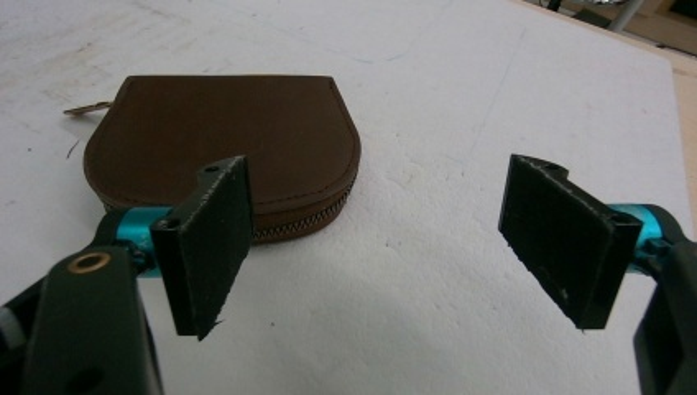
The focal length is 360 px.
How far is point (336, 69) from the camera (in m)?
0.235
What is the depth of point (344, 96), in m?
0.218
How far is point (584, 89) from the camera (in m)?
0.263
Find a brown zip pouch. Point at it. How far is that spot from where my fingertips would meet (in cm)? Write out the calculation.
Where the fingertips would meet: at (376, 218), depth ≈ 11.2 cm
Brown zip pouch: at (183, 122), depth ≈ 14.6 cm
Forward = object depth - fingertip depth = 14.6 - 11.2 = 3.4 cm
Right of the fingertips ≈ -7.6 cm
Down from the fingertips ≈ -3.7 cm
Straight-line distance = √(forward² + right² + down²) = √(3.4² + (-7.6)² + (-3.7)²) = 9.1 cm
